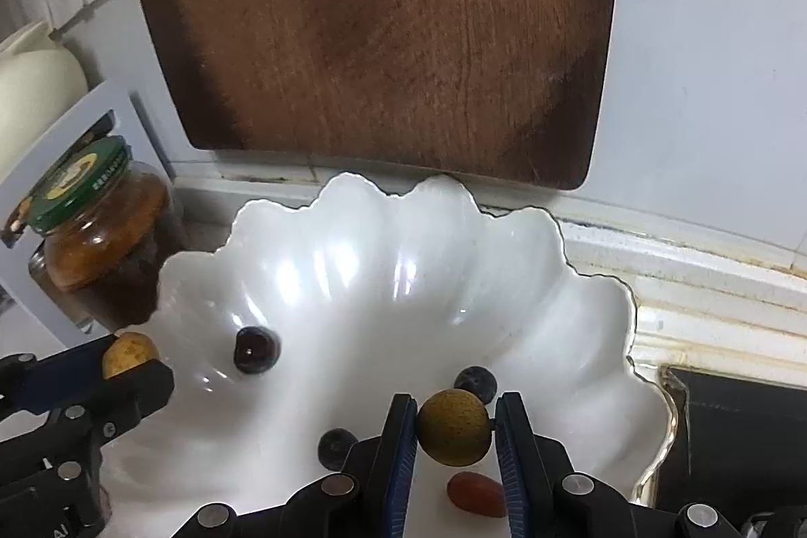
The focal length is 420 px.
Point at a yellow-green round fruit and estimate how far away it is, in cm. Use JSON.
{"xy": [451, 427], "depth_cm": 11.0}
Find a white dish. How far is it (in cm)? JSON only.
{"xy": [379, 292], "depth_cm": 25.7}
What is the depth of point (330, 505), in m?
0.071
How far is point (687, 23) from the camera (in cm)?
13.7
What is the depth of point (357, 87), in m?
0.182
